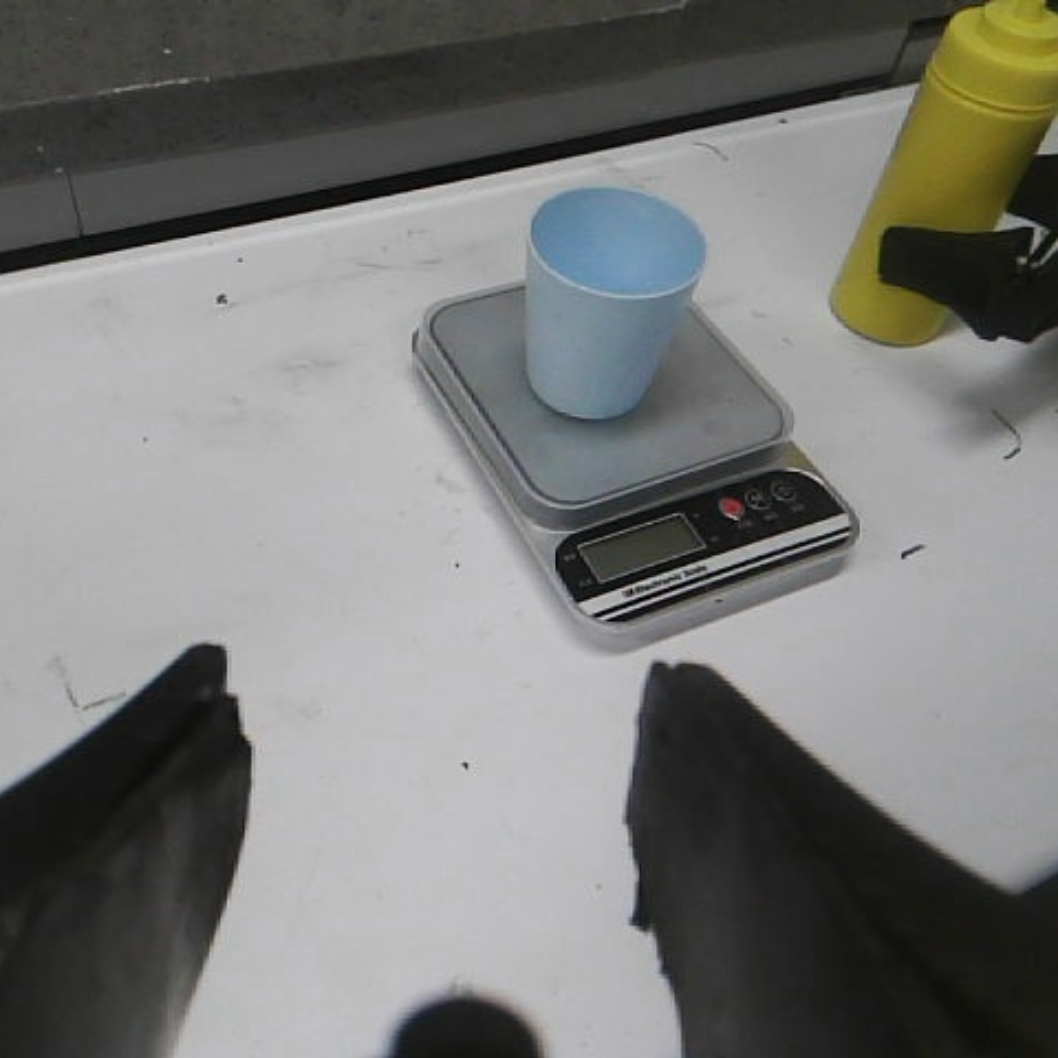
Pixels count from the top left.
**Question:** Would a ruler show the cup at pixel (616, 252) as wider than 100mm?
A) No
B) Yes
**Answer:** A) No

